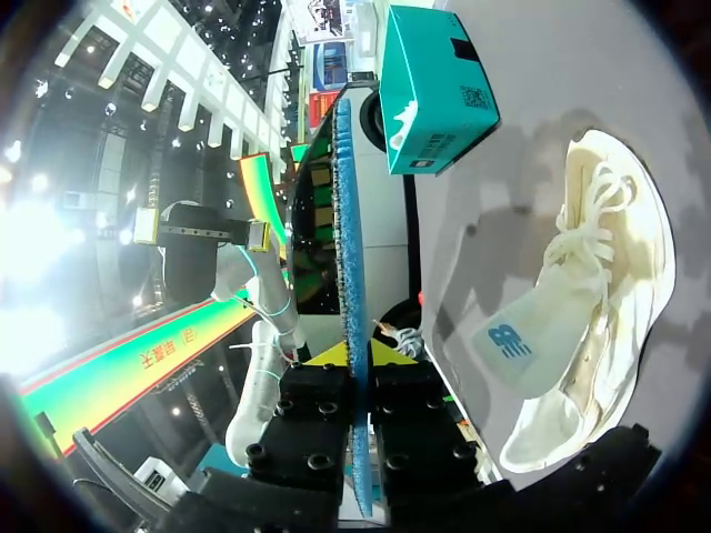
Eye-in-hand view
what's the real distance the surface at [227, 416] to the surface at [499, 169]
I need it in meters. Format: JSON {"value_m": 7.59}
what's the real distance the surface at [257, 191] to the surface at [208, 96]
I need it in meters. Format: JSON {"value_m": 3.36}
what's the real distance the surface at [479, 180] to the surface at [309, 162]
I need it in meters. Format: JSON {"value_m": 2.57}
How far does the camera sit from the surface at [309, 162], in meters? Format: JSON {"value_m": 2.62}
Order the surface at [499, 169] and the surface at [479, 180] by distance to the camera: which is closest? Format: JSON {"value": "surface at [499, 169]"}
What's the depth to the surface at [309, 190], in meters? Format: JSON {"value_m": 2.66}
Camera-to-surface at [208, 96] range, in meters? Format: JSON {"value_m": 4.34}
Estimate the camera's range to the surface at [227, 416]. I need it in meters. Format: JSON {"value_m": 4.71}
